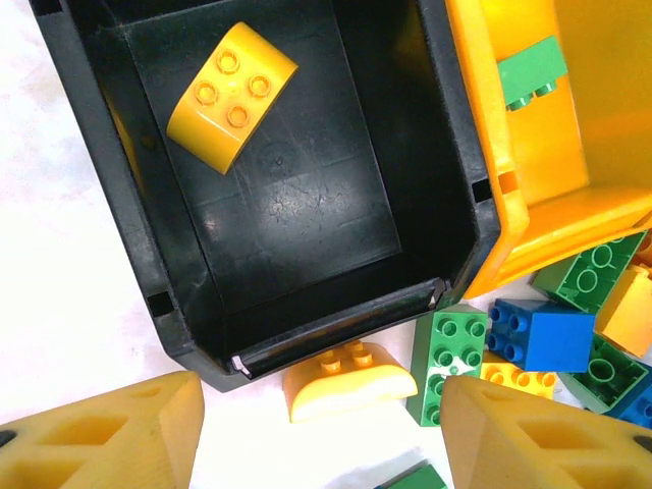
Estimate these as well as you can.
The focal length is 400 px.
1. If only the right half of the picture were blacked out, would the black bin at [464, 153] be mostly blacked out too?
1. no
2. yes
2
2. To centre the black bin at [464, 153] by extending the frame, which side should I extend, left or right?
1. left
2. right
2
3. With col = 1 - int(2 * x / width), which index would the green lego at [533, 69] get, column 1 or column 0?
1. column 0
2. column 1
1
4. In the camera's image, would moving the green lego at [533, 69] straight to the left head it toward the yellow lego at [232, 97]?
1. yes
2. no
1
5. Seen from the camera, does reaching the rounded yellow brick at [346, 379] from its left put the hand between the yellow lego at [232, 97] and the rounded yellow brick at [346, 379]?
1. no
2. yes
2
